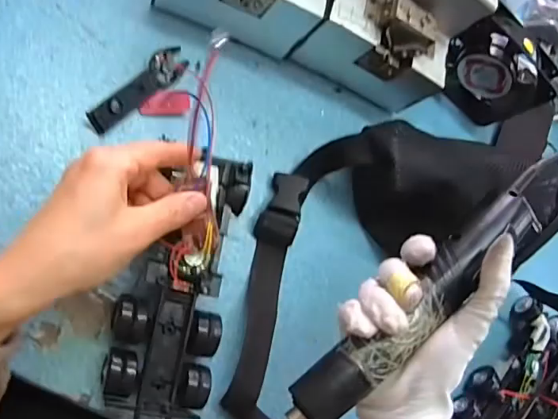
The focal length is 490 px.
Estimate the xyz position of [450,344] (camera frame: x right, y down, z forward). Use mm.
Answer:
(100, 76, 263)

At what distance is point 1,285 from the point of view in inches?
8.10

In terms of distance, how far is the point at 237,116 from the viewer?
396 millimetres

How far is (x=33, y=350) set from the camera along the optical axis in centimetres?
29.1

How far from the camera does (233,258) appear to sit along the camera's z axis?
0.375m

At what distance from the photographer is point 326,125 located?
0.435 m

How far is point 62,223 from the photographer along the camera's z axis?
0.733 feet

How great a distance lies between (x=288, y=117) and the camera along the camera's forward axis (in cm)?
41.8

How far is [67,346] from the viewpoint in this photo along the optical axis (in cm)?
30.2

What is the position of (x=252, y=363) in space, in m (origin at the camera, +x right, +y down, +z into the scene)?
(-0.018, 0.108, 0.332)

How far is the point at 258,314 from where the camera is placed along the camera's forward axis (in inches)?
13.92

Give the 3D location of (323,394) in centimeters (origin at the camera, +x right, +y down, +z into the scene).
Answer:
(2.6, 10.1, 25.5)
